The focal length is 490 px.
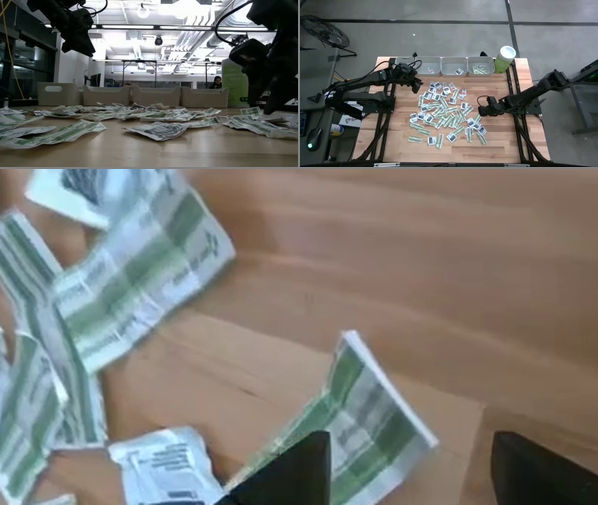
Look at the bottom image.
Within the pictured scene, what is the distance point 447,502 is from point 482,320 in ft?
0.156

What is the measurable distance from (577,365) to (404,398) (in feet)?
0.136

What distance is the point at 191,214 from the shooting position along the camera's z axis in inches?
5.73

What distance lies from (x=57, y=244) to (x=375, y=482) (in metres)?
0.138

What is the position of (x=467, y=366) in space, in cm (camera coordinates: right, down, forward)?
(3.9, 0.7, 10.8)

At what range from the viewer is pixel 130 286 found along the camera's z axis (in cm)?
16.5

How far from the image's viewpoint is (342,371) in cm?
12.7

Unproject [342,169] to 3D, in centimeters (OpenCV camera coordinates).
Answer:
(1.1, -4.0, 11.8)

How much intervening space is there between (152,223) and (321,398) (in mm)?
74

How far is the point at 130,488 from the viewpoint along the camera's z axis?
18.4 cm

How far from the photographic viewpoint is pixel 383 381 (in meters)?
0.121

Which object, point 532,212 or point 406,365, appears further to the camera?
point 406,365

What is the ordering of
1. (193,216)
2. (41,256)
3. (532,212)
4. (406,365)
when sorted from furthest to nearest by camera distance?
(41,256)
(193,216)
(406,365)
(532,212)

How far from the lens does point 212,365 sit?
153 millimetres

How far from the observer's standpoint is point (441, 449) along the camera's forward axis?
0.377 feet

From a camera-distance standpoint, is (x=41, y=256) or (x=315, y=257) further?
(x=41, y=256)

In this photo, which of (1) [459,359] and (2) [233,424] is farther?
(2) [233,424]

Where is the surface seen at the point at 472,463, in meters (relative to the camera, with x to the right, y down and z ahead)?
(0.042, 0.031, 0.111)

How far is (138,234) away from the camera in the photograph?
0.158 m

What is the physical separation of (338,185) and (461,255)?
0.115ft

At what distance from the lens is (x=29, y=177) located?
186mm

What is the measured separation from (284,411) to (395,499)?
0.040 meters

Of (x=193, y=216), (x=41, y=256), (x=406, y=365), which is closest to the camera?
(x=406, y=365)
